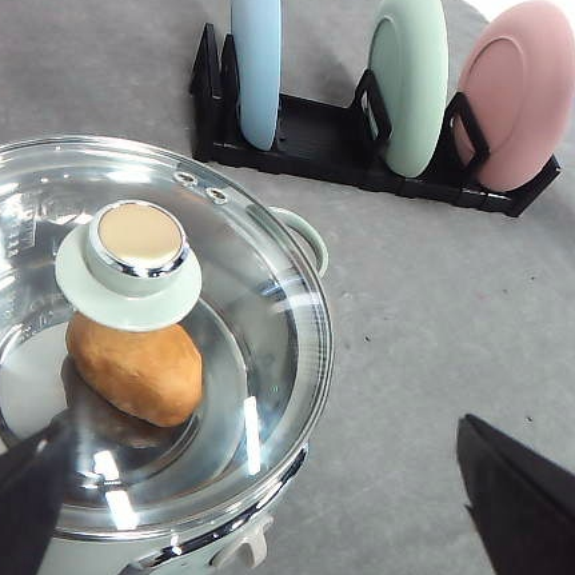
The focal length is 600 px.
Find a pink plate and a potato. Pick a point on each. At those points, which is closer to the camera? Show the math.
Pink plate: at (518, 76), depth ≈ 63.0 cm
Potato: at (147, 372), depth ≈ 35.0 cm
Compare the depths: 35.0 < 63.0
Closer: potato
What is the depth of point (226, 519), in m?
0.296
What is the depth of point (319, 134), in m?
0.713
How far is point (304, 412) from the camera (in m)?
0.332
